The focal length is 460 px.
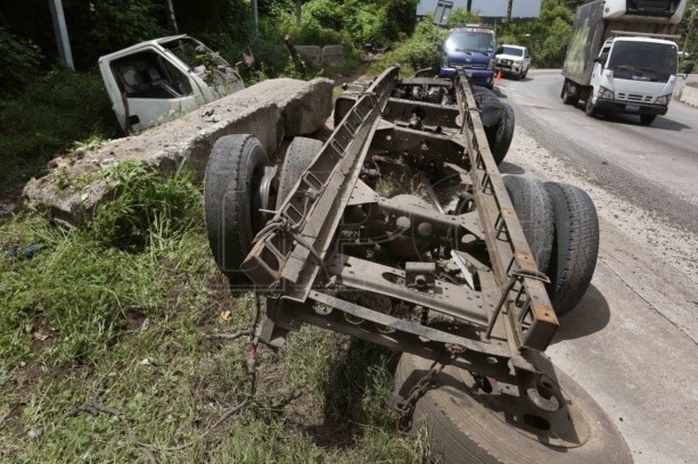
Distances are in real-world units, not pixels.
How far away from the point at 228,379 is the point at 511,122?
521 cm

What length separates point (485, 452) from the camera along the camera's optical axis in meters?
1.81

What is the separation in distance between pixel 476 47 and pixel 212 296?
48.4 ft

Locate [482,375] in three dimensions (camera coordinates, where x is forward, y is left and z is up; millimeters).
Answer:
(2068, -608, -656)

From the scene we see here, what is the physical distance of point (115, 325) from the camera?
304 centimetres

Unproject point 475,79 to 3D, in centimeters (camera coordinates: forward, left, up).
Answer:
(1469, -409, 495)

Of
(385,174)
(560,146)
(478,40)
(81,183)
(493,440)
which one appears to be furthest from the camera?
(478,40)

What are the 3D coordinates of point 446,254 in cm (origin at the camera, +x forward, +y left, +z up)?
(349, -75, -17)

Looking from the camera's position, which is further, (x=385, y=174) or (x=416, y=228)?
(x=385, y=174)

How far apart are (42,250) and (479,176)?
3.50 meters

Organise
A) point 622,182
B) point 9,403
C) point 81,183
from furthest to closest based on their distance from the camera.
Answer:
point 622,182 > point 81,183 > point 9,403

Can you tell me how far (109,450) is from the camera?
7.31 feet

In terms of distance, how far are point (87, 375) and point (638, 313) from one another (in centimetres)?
393

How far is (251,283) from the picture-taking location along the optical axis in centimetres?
356

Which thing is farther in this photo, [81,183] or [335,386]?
[81,183]

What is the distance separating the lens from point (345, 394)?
2.60 meters

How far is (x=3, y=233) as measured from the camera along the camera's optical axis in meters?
3.94

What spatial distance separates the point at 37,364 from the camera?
273cm

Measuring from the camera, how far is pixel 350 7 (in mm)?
24053

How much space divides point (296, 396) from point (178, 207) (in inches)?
87.1

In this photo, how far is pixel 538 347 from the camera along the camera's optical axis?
1841mm

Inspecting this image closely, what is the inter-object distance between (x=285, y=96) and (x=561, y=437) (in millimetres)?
5698

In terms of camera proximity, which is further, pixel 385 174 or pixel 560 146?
pixel 560 146
